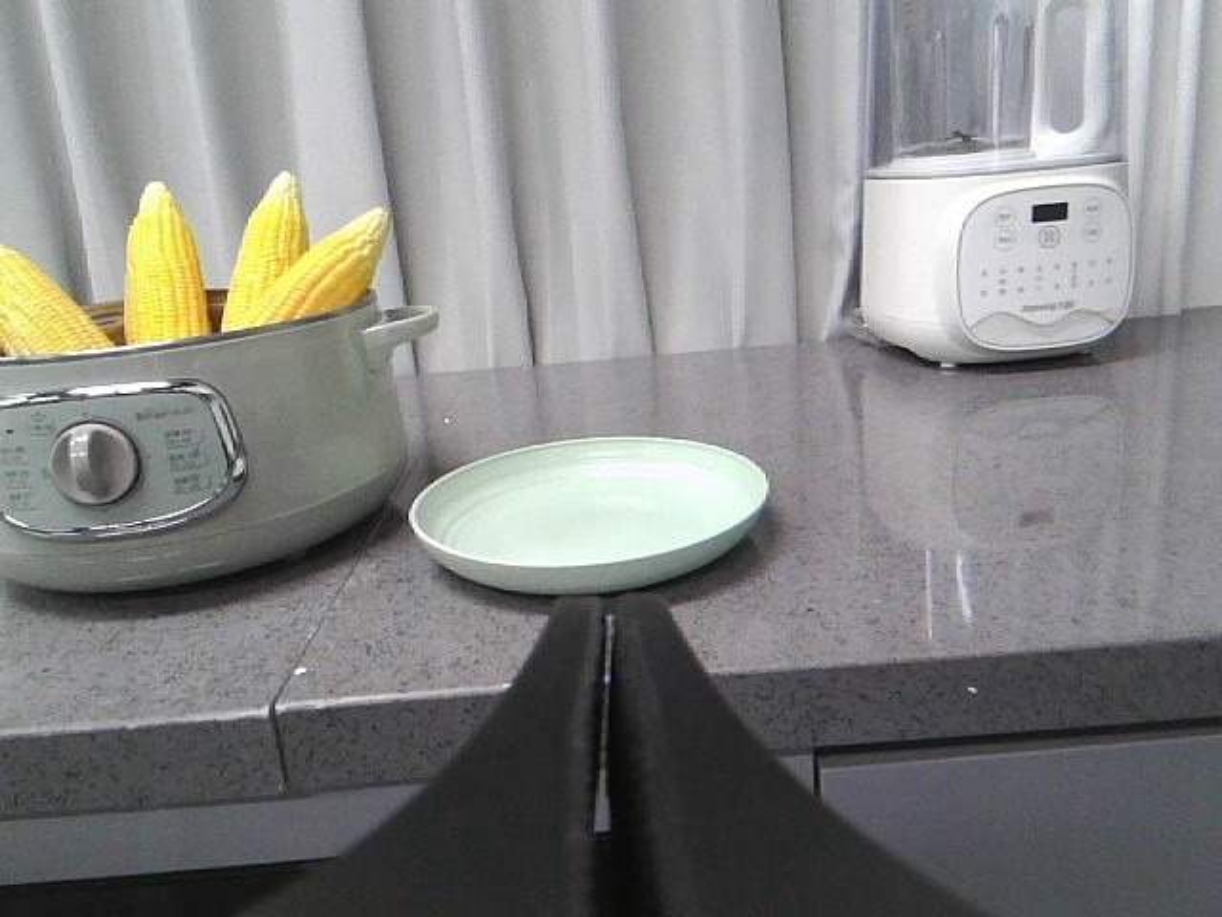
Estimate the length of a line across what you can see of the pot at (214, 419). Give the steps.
Actual span: about 12.1 cm
Opposite edges: (199, 336), (241, 567)
Apparent span = sqrt((241 - 199)^2 + (567 - 336)^2) = 235 px
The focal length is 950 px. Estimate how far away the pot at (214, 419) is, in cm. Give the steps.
Depth = focal length * actual span / apparent span = 950 * 12.1 / 235 = 48.9 cm
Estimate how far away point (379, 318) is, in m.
0.567
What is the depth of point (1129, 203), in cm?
78.4
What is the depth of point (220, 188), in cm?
93.4
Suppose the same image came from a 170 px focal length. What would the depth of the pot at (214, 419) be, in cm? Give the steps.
Depth = focal length * actual span / apparent span = 170 * 12.1 / 235 = 8.8 cm
